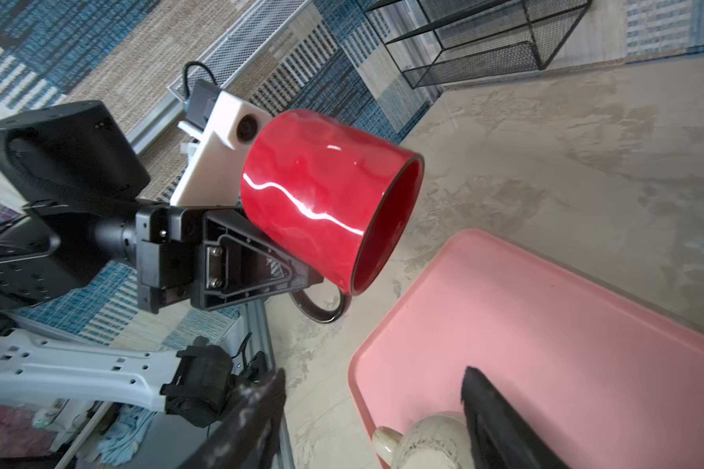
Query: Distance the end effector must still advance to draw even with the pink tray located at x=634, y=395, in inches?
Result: 2.6 in more.
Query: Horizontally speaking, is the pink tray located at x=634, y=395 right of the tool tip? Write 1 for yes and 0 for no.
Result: 1
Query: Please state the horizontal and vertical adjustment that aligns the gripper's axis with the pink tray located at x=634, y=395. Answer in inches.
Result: Move the gripper 7.9 in right and 4.2 in down.
